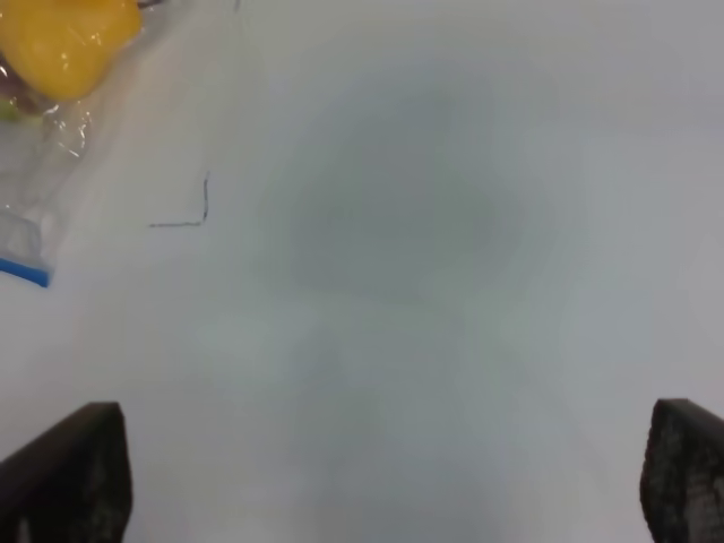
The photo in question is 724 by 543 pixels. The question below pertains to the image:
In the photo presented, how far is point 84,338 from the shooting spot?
1.296 ft

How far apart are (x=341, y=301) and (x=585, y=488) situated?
16.1cm

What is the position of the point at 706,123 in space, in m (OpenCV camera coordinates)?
(0.217, -0.095, 0.432)

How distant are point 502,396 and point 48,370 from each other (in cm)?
25.3

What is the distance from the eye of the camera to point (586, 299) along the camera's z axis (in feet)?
1.260

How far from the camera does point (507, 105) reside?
44.9 cm

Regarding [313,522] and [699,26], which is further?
[699,26]

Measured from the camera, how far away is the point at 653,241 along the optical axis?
1.304 feet

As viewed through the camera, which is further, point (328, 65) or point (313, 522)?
point (328, 65)

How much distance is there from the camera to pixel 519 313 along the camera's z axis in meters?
0.383

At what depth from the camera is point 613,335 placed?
1.226 ft

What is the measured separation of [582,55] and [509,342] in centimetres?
21.5

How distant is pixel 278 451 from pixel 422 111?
0.779ft

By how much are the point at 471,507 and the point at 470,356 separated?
78 millimetres

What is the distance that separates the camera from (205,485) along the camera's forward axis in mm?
352

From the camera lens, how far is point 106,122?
46.6 centimetres

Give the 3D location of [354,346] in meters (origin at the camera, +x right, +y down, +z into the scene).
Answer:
(-0.003, 0.040, 0.381)

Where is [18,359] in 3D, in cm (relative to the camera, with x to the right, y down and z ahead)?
(-19.4, 4.7, 39.3)

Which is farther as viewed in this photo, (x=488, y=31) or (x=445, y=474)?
(x=488, y=31)

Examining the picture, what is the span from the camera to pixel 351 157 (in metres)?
0.439

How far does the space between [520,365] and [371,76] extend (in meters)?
0.225
